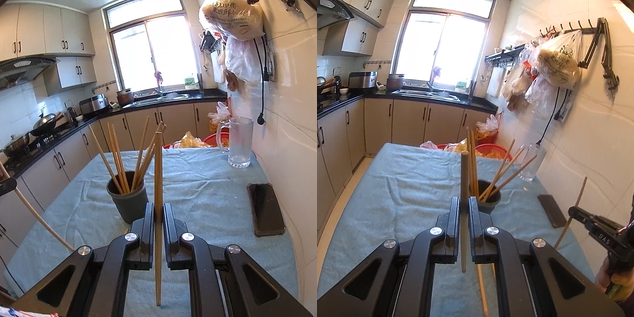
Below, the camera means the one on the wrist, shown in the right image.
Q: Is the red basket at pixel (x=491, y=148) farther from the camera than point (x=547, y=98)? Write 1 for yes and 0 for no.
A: 1
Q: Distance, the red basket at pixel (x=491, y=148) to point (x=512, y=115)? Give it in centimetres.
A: Approximately 36.1 centimetres
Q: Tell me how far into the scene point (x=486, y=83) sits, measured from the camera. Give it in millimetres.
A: Approximately 1792 millimetres
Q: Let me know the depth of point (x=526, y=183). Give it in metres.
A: Approximately 0.604 metres
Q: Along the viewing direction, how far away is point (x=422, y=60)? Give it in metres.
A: Approximately 1.617 metres
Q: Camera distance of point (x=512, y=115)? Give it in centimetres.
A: Approximately 120.0 centimetres
